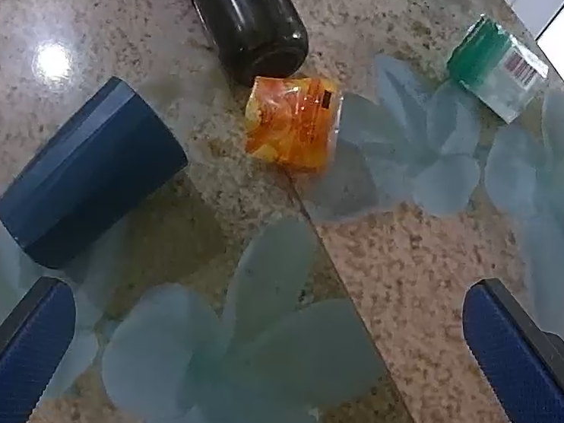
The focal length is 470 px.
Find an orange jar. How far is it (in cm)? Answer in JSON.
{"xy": [294, 119], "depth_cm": 28.9}
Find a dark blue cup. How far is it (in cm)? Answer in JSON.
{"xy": [93, 173], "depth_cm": 25.5}
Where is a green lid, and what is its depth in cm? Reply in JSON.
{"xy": [497, 68], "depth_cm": 34.7}
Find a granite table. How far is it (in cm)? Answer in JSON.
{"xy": [104, 9], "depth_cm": 38.5}
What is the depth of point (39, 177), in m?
0.250
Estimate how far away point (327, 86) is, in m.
0.298
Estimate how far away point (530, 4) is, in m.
0.749
